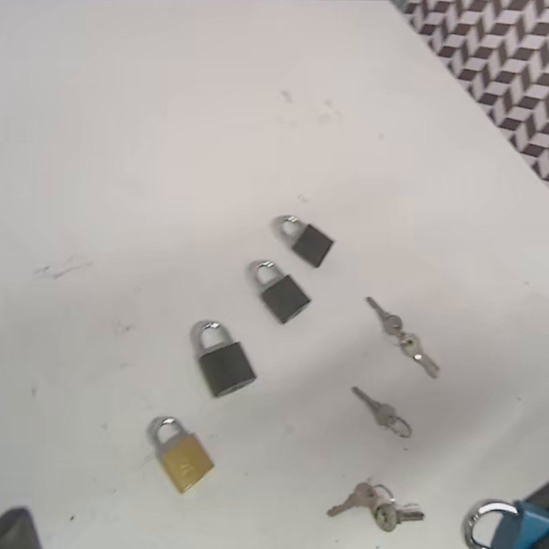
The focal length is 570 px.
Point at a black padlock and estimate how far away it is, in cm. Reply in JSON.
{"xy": [224, 361], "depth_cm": 40.0}
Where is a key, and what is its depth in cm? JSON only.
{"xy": [383, 410], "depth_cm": 43.7}
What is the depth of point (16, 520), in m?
0.089
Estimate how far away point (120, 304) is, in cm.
40.2
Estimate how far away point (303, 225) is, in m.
0.511
